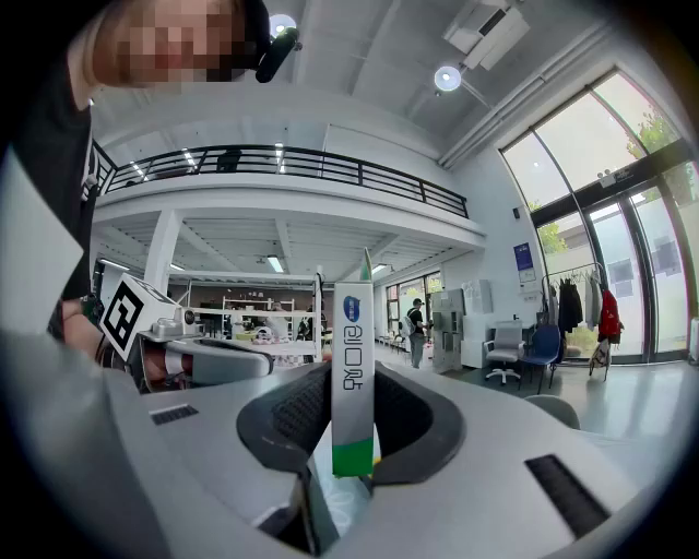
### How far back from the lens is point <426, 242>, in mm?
3603mm.

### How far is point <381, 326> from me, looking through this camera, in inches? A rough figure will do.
Estimated at 257in.

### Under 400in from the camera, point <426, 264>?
Yep

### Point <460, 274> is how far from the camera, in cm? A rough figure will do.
Estimated at 370cm.

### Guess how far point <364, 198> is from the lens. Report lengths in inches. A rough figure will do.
85in, roughly.

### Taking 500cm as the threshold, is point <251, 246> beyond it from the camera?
Nope

